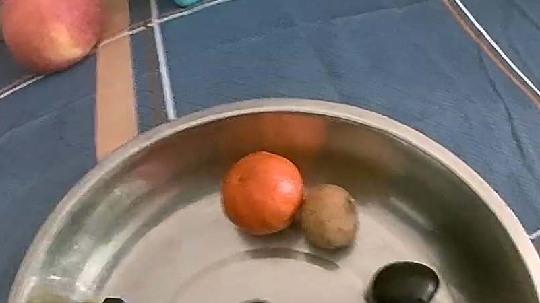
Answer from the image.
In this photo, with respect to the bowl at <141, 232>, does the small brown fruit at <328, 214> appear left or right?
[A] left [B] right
[B]
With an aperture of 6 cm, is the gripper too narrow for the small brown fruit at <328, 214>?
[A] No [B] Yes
[A]
